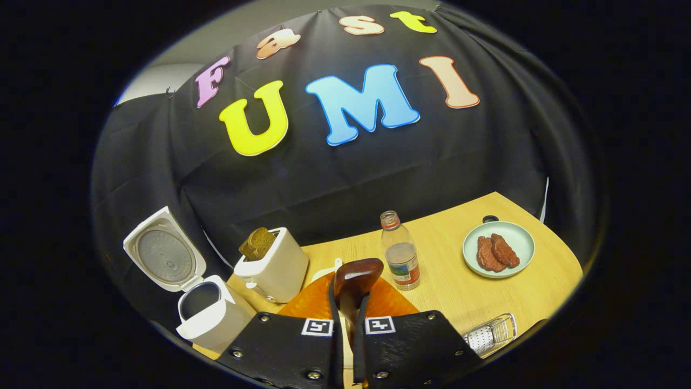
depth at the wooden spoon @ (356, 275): 8.6 cm
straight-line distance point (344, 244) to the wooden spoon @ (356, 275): 51.6 cm
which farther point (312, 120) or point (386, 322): point (312, 120)
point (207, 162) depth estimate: 59.4 cm
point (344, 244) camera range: 58.4 cm
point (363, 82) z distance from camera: 48.6 cm
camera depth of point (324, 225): 68.0 cm
